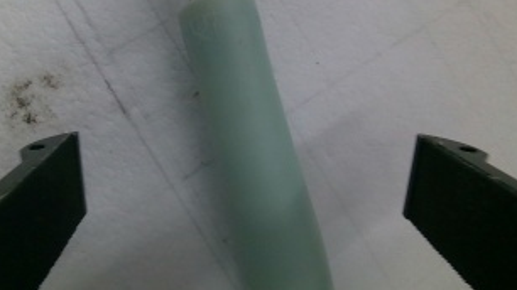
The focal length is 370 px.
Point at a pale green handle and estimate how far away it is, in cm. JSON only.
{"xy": [277, 247], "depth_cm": 9.7}
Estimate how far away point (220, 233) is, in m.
0.117
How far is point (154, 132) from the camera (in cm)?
11.7
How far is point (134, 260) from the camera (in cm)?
11.4
